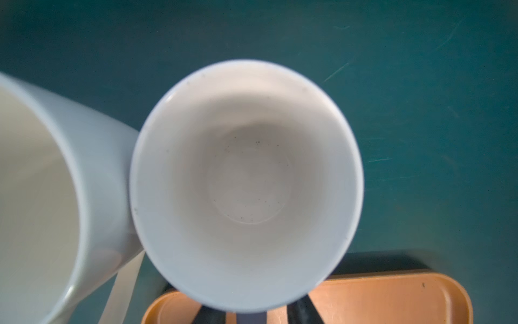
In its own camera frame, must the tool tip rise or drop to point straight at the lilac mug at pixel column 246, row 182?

up

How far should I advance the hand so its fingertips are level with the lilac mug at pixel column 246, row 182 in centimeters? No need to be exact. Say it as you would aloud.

six centimetres

